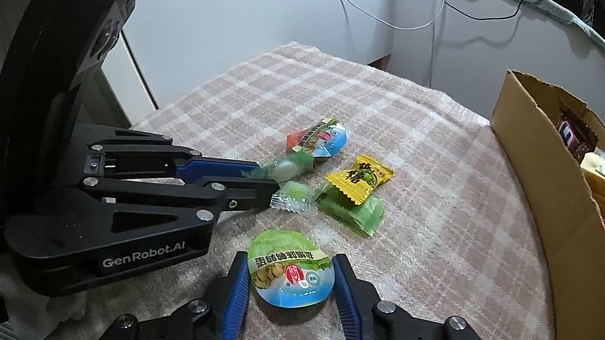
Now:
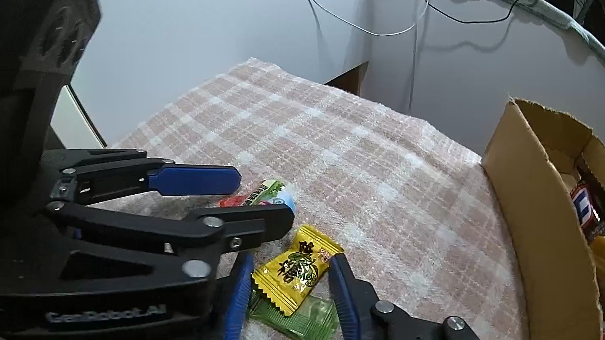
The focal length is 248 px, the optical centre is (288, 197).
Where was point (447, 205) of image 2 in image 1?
[464, 149]
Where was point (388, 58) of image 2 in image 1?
[408, 51]
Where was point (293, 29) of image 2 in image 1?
[325, 20]
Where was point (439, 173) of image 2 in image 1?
[456, 127]
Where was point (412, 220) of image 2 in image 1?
[438, 155]
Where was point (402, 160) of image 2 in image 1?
[426, 116]
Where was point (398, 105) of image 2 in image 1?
hidden
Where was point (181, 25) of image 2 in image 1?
[233, 8]
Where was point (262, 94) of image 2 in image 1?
[307, 68]
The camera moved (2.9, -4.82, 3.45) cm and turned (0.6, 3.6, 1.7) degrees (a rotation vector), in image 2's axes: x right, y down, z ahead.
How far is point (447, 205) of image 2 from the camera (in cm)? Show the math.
Same point in image 1: (464, 149)
Lens distortion: too large to triangulate
Estimated depth ~ 13.9 cm
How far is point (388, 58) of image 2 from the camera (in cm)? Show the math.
Same point in image 1: (408, 51)
Lens distortion: too large to triangulate
Estimated depth ~ 53.2 cm
